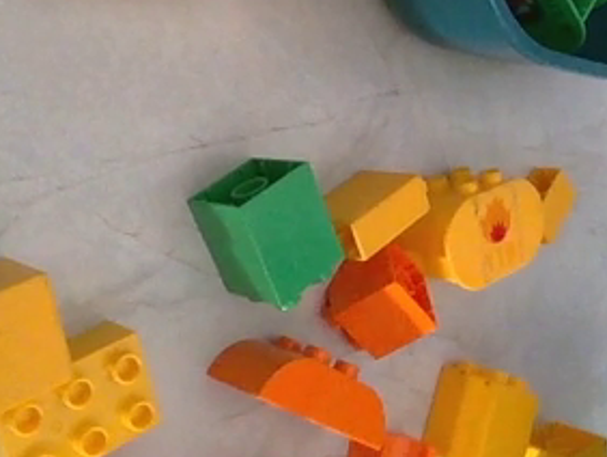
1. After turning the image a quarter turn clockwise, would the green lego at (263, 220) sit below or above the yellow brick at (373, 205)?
Above.
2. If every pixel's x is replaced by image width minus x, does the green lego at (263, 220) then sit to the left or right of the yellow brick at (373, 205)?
Right.
